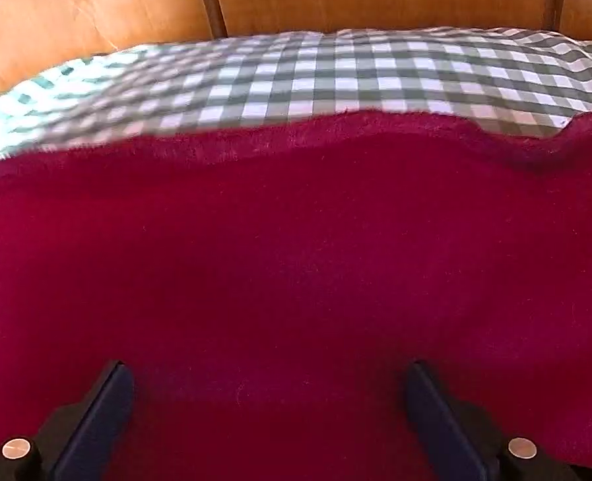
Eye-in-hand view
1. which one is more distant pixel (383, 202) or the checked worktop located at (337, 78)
the checked worktop located at (337, 78)
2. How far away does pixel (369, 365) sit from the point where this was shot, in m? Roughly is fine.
0.13 metres
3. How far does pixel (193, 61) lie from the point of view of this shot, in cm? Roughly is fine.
33 centimetres
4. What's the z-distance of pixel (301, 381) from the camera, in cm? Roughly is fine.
13 centimetres
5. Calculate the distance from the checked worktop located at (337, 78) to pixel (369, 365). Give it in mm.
207 millimetres
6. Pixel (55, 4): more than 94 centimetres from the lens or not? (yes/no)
no
